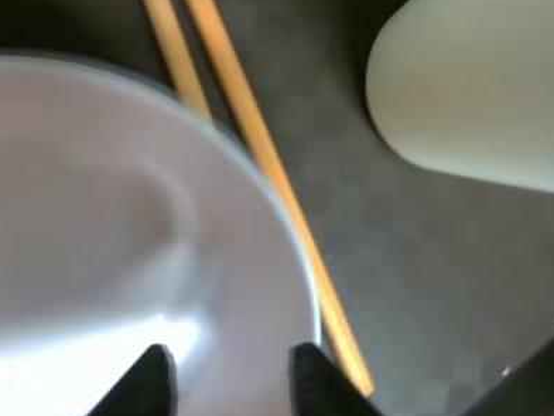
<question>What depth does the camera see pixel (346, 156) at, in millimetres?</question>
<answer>160 millimetres</answer>
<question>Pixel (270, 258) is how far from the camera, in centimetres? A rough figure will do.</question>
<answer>13 centimetres</answer>
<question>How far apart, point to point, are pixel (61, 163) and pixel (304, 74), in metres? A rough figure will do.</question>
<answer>0.08 metres</answer>
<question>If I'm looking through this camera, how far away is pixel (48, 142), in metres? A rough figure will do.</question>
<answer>0.11 metres</answer>
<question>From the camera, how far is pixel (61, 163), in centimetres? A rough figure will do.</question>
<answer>12 centimetres</answer>
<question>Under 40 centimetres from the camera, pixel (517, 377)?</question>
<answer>Yes</answer>
